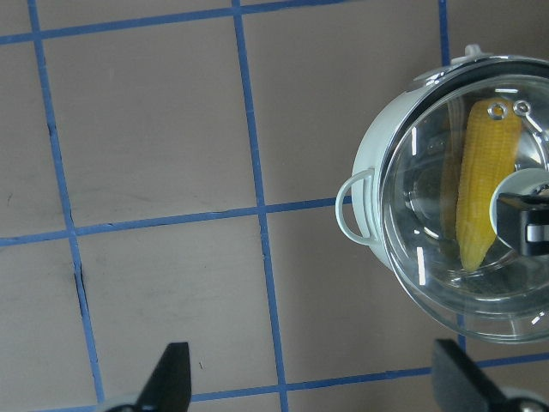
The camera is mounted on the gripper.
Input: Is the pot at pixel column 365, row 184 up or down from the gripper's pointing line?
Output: Up
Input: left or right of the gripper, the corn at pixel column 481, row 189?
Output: Right
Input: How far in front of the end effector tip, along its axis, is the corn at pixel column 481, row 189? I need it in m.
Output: 0.247 m
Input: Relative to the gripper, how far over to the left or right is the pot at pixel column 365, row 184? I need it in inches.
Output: Right by 2.9 in
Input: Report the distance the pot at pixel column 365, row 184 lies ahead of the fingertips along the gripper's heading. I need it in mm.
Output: 230 mm
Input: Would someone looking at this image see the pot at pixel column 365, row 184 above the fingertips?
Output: Yes
